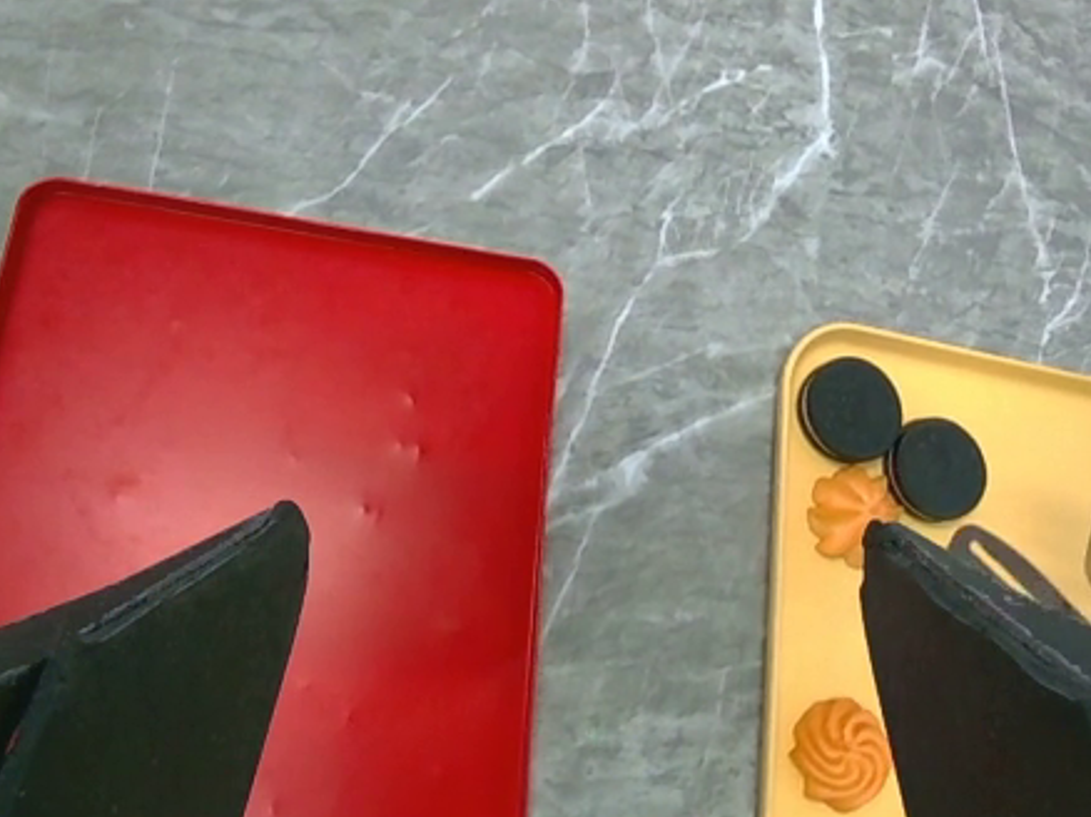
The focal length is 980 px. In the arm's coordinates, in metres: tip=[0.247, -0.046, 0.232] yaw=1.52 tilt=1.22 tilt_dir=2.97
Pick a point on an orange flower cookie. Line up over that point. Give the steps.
Orange flower cookie: pixel (840, 758)
Spot straight below the gripper: (412, 652)
Error right in the image ≈ 0.163 m
Error up in the image ≈ -0.035 m
Image right, in the arm's axes = (cos(yaw), sin(yaw)) = (cos(1.52), sin(1.52)) = (0.051, 0.999)
Image up, in the arm's axes = (-sin(yaw), cos(yaw)) = (-0.999, 0.051)
Move = error right * image right + error up * image up = 0.163 * (0.051, 0.999) + (-0.035) * (-0.999, 0.051) = (0.043, 0.161) m
Target = tip + move = (0.247, -0.046) + (0.043, 0.161) = (0.290, 0.115) m
Length of the move = sqrt(0.043^2 + 0.161^2) = 0.167 m
Lined up to begin with (within 0.02 m)? 0.167 >= 0.02, so no
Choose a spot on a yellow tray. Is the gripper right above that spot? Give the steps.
Yellow tray: pixel (1067, 439)
Spot straight below the gripper: (412, 652)
Error right in the image ≈ 0.295 m
Error up in the image ≈ 0.108 m
Image right, in the arm's axes = (cos(yaw), sin(yaw)) = (cos(1.52), sin(1.52)) = (0.051, 0.999)
Image up, in the arm's axes = (-sin(yaw), cos(yaw)) = (-0.999, 0.051)
Move = error right * image right + error up * image up = 0.295 * (0.051, 0.999) + 0.108 * (-0.999, 0.051) = (-0.093, 0.300) m
Target = tip + move = (0.247, -0.046) + (-0.093, 0.300) = (0.154, 0.254) m
Length of the move = sqrt((-0.093)^2 + 0.300^2) = 0.314 m
Lined up (within 0.02 m)? 0.314 >= 0.02, so no
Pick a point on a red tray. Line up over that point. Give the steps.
Red tray: pixel (193, 364)
Spot straight below the gripper: (412, 652)
Error right in the image ≈ -0.087 m
Error up in the image ≈ 0.099 m
Image right, in the arm's axes = (cos(yaw), sin(yaw)) = (cos(1.52), sin(1.52)) = (0.051, 0.999)
Image up, in the arm's axes = (-sin(yaw), cos(yaw)) = (-0.999, 0.051)
Move = error right * image right + error up * image up = -0.087 * (0.051, 0.999) + 0.099 * (-0.999, 0.051) = (-0.103, -0.082) m
Target = tip + move = (0.247, -0.046) + (-0.103, -0.082) = (0.144, -0.128) m
Length of the move = sqrt((-0.103)^2 + (-0.082)^2) = 0.132 m
Lined up to begin with (within 0.02 m)? 0.132 >= 0.02, so no
